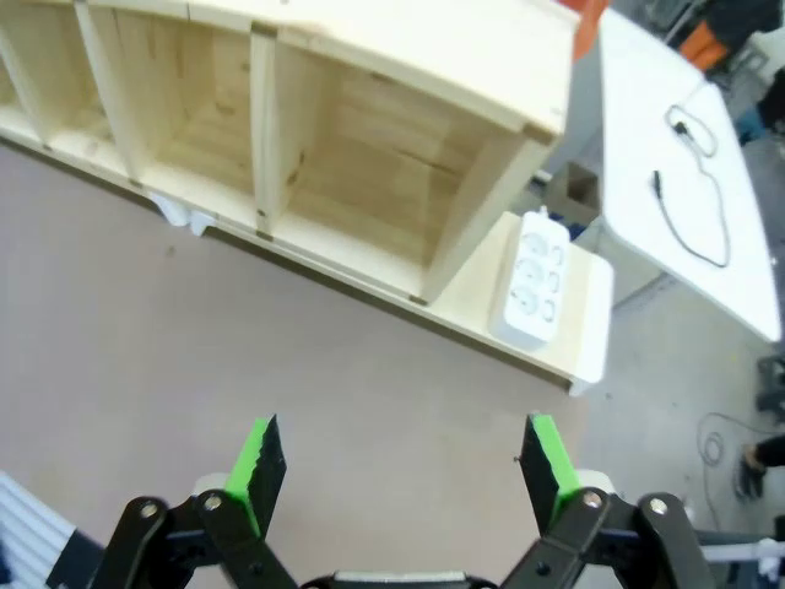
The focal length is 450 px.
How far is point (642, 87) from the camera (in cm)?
105.5
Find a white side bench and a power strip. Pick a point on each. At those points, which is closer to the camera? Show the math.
White side bench: at (638, 98), depth: about 101.1 cm
Power strip: at (530, 271), depth: about 52.0 cm
Compare the depths: 52.0 < 101.1
Answer: power strip
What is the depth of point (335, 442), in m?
0.48
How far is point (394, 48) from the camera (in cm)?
24.9
